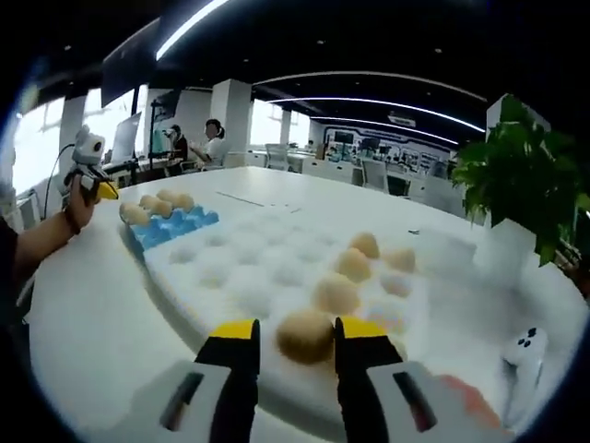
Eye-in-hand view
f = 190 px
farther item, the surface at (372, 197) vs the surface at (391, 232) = the surface at (372, 197)
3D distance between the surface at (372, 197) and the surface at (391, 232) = 35.2cm
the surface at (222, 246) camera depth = 21.9cm
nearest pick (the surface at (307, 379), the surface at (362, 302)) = the surface at (307, 379)
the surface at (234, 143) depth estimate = 403.6cm
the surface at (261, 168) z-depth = 113.8cm
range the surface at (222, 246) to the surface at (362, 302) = 16.5cm
